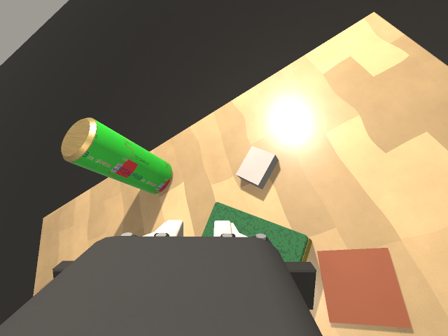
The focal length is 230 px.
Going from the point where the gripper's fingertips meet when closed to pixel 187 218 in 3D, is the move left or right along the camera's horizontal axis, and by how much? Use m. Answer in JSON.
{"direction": "left", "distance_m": 0.034}

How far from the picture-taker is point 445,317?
16.8 centimetres

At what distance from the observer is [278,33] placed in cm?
120.7

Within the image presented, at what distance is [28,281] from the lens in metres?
1.38

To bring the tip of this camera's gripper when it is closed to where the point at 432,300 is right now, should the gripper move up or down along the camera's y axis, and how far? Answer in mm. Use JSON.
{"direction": "down", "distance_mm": 68}

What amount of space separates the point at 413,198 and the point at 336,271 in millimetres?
95

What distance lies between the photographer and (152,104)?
1.48m

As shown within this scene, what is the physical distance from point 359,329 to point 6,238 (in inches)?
91.88

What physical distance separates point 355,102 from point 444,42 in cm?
94.5

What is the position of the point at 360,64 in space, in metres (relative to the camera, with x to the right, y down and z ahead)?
(0.164, -0.125, 0.272)

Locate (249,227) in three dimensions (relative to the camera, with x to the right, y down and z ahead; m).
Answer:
(0.025, 0.058, 0.222)

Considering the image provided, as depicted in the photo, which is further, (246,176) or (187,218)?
(187,218)

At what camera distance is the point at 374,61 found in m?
0.27

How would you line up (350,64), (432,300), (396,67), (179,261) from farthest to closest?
(350,64) → (396,67) → (432,300) → (179,261)

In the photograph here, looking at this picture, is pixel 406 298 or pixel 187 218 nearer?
pixel 406 298

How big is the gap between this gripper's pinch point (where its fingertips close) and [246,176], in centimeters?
14.9

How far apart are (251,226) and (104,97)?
196.2cm

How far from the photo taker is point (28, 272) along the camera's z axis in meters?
1.42

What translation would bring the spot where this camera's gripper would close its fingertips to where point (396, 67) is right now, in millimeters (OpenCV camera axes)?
(206, -146, 127)

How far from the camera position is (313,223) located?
0.758 ft

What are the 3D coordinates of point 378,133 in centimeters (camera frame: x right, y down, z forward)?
(16.0, -3.6, 23.5)

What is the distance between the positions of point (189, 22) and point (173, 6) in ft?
1.18

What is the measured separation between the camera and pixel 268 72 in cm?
113.9

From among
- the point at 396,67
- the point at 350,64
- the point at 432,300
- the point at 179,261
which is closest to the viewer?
the point at 179,261

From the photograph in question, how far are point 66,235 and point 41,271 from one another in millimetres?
72

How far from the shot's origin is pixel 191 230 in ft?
0.95

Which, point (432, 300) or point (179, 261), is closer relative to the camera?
point (179, 261)
